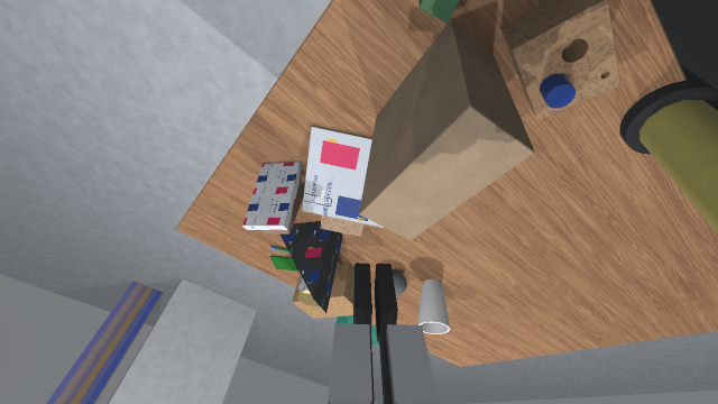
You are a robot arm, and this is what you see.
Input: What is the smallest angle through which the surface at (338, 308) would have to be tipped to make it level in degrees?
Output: 0
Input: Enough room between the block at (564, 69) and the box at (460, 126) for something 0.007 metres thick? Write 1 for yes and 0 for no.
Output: 1
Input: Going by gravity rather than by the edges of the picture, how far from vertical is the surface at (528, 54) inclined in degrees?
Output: 90
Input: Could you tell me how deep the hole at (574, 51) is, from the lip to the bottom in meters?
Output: 0.032
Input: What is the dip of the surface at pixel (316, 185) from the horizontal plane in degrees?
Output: 18
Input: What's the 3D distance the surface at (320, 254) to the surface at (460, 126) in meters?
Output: 0.396
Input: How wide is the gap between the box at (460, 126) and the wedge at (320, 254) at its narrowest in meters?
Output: 0.243
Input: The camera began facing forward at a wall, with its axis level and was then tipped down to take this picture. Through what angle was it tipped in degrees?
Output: 43
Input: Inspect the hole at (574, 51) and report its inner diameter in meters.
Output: 0.021
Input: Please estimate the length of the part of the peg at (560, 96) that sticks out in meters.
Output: 0.023
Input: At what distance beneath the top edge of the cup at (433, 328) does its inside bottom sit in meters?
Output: 0.105
